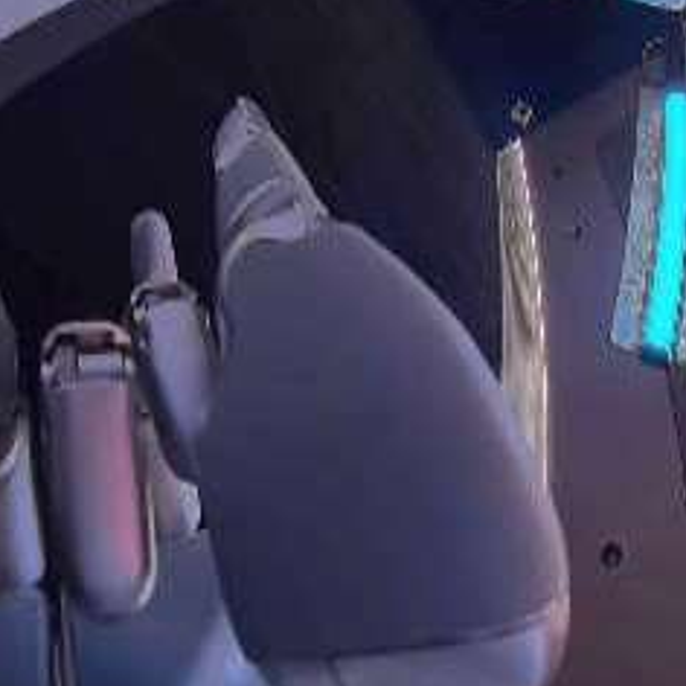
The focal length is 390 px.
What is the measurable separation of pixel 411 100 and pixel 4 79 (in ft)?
6.06

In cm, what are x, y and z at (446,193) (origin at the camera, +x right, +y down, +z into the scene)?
(50.0, -55.1, 178.4)

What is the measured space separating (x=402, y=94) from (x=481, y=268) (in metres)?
0.77

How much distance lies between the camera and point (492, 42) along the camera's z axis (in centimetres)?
235.7

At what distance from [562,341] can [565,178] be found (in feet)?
3.19

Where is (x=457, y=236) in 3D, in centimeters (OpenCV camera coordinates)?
(53.4, -37.7, 175.5)

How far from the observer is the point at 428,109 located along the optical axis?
1924 mm

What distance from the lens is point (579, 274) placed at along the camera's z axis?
1.76m

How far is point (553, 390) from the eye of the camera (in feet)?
5.15

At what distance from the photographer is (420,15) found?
2360 millimetres

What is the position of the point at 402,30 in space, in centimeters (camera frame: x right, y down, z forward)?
(40.6, -143.0, 199.8)

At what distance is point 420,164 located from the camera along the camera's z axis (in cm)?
164.6

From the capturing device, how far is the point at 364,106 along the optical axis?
1.40 m

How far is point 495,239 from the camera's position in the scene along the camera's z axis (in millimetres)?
2186

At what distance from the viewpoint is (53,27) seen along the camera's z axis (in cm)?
22.4
